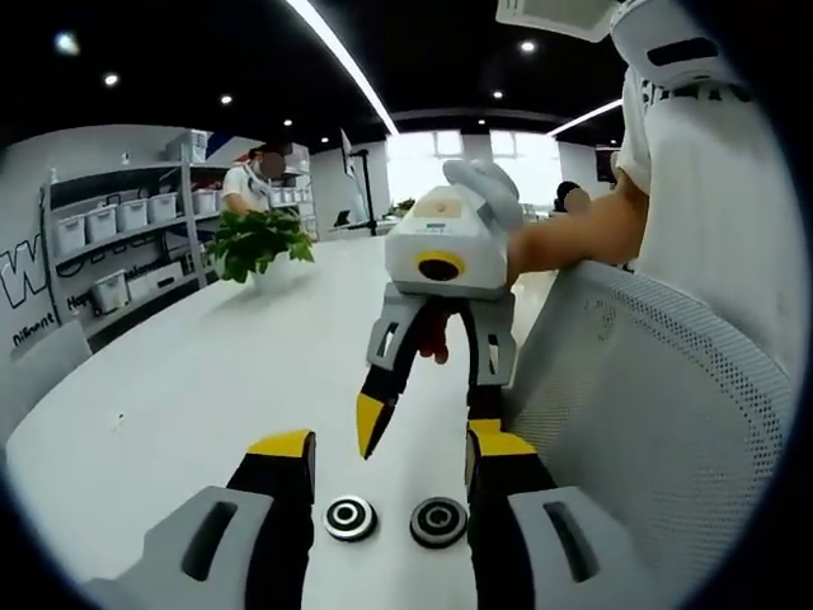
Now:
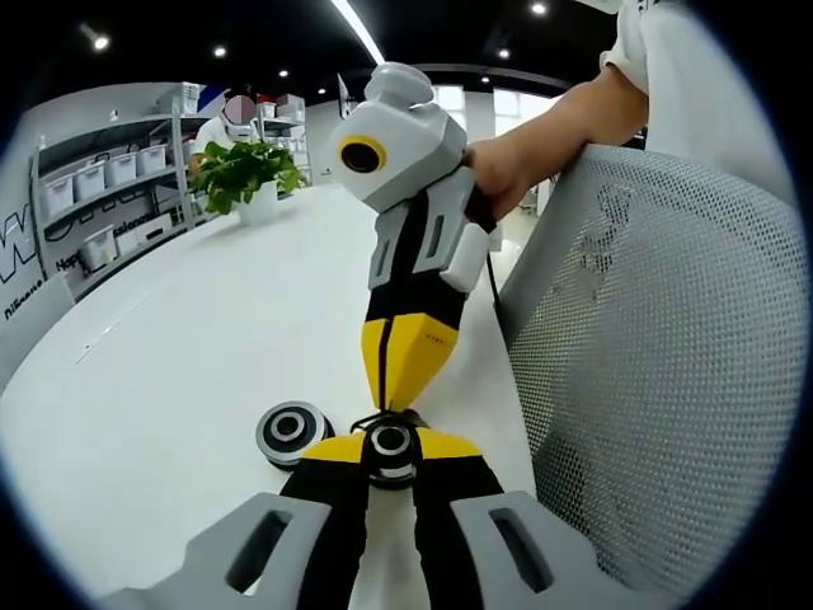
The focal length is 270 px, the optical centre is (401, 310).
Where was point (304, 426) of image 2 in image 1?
[357, 513]
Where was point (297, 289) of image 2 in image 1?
[326, 383]
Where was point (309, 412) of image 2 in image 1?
[359, 503]
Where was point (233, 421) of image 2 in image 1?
hidden
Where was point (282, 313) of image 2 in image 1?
[317, 409]
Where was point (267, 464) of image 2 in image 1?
[330, 538]
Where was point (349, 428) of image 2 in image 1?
[386, 510]
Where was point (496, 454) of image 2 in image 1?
hidden
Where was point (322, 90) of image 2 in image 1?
[324, 139]
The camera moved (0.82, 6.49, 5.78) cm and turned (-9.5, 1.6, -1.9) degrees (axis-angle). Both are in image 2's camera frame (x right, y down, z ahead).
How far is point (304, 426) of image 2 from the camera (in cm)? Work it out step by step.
Same point in image 1: (357, 513)
Lens distortion: too large to triangulate
Depth by eye ≈ 12.7 cm
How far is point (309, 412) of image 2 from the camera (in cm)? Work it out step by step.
Same point in image 1: (359, 503)
Lens distortion: too large to triangulate
Depth by eye ≈ 13.8 cm
